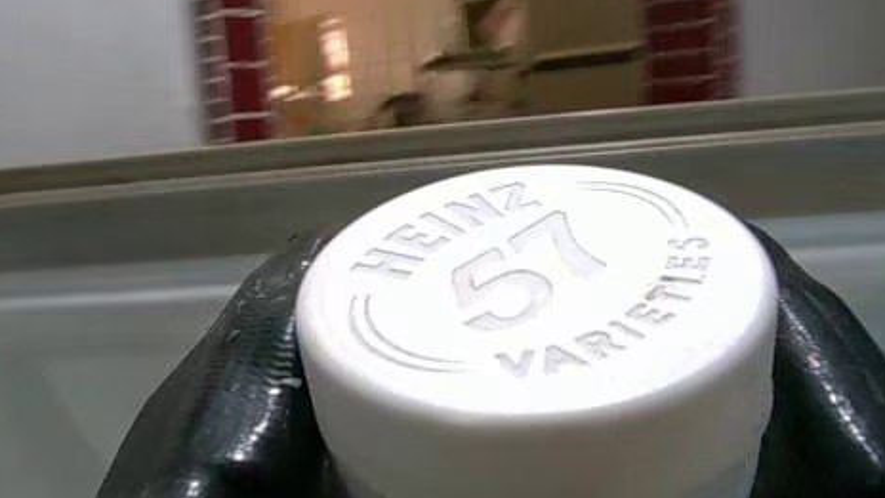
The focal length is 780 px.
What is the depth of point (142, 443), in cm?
6.3
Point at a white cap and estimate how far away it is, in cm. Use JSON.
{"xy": [538, 342], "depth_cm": 5.9}
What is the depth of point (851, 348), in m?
0.066
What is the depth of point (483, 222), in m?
0.072
